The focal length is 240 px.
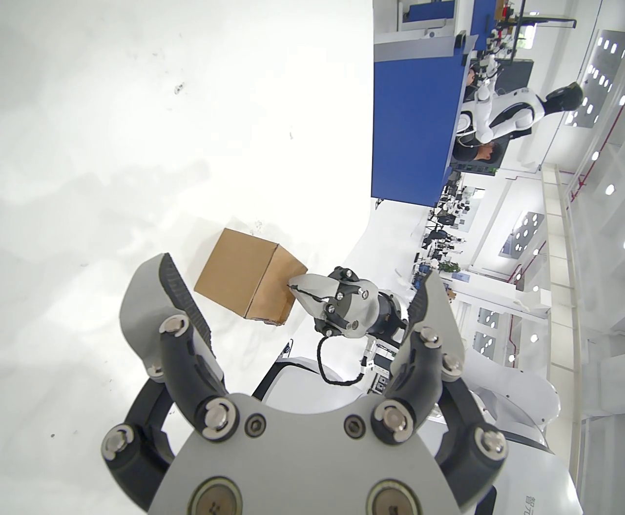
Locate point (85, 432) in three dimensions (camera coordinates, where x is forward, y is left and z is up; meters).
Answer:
(0.199, 0.206, -0.160)

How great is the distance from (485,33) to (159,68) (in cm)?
284.1

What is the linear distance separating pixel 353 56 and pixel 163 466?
54.0cm

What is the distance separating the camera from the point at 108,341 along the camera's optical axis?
0.200m

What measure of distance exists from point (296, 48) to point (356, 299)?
0.318m

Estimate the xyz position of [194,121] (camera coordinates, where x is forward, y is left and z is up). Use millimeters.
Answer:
(208, 101, 130)

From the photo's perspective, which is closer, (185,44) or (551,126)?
(185,44)

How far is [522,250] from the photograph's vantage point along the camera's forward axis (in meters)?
6.215

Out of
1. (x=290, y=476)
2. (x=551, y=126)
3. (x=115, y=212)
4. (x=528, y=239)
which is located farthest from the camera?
(x=528, y=239)

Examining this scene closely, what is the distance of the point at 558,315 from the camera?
4.698m

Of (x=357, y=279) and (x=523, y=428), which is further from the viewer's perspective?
(x=523, y=428)

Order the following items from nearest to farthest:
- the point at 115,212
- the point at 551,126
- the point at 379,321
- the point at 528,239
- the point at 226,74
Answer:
the point at 115,212, the point at 226,74, the point at 379,321, the point at 551,126, the point at 528,239

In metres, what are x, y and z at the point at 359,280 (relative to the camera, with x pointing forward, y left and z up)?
(0.277, -0.065, -0.020)

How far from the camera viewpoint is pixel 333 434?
0.181ft

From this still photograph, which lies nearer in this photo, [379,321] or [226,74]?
[226,74]

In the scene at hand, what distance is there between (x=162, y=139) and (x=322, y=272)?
0.407 m

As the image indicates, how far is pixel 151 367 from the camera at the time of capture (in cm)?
7.4

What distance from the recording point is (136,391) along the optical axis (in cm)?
23.6

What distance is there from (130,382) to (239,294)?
0.144 metres

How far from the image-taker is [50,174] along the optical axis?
13.9 cm

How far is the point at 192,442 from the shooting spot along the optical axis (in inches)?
2.18

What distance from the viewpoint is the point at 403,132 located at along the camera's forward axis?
97.2cm

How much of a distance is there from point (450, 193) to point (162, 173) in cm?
787.0
